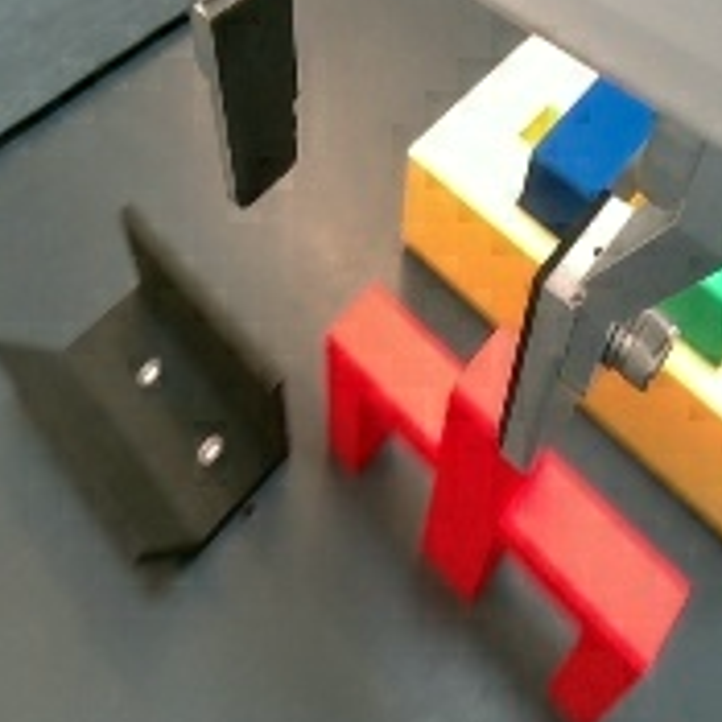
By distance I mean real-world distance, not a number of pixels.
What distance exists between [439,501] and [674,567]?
0.12 meters

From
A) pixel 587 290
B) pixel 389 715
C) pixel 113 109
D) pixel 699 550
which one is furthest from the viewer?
pixel 113 109

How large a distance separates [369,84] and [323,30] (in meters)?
0.06

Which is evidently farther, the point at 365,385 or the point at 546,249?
the point at 546,249

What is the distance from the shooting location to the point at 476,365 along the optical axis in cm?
22.8

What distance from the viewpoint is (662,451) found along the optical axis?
312mm

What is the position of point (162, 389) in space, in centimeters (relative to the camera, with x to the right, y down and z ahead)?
(-10.3, 1.2, 33.4)

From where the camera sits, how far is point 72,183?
412mm

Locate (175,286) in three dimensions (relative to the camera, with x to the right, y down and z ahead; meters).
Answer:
(-0.092, -0.027, 0.318)

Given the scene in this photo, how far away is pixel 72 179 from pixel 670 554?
1.258 feet

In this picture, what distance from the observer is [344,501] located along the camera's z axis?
0.31 metres

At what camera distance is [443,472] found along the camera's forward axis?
254mm

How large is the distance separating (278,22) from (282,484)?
0.18 meters

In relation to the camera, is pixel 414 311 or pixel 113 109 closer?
pixel 414 311

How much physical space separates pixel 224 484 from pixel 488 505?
133 millimetres

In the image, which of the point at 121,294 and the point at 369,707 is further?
the point at 121,294

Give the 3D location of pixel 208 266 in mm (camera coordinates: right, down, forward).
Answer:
(-90, -42, 382)

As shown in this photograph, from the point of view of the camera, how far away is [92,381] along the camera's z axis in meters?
0.33

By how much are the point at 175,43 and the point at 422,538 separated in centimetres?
33.9

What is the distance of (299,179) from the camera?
417mm

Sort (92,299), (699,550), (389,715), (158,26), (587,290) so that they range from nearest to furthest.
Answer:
(587,290)
(389,715)
(699,550)
(92,299)
(158,26)

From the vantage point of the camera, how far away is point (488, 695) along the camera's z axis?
27.3 cm

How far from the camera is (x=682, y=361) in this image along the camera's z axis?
0.29 meters
